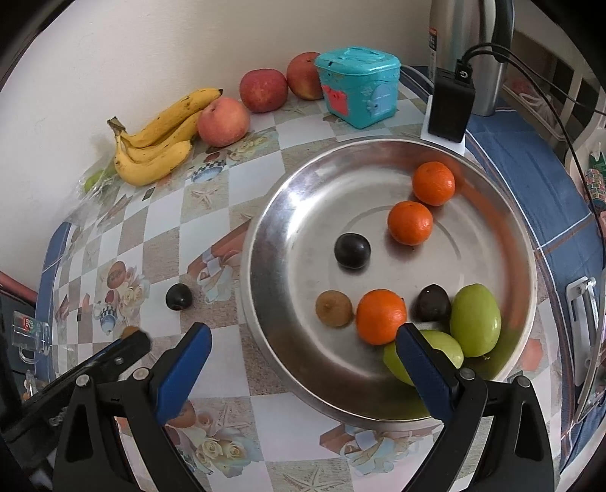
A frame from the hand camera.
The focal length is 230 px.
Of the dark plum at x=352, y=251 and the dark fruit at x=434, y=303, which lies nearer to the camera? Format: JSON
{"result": "dark fruit"}
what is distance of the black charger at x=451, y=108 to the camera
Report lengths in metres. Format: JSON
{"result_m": 0.140}
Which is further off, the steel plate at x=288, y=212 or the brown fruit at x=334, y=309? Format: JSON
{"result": "steel plate"}
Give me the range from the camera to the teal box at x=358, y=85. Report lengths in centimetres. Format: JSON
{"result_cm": 18.3}
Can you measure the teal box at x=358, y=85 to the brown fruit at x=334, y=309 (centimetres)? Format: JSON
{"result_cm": 21.6}
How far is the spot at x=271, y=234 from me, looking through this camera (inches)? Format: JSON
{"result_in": 7.3}
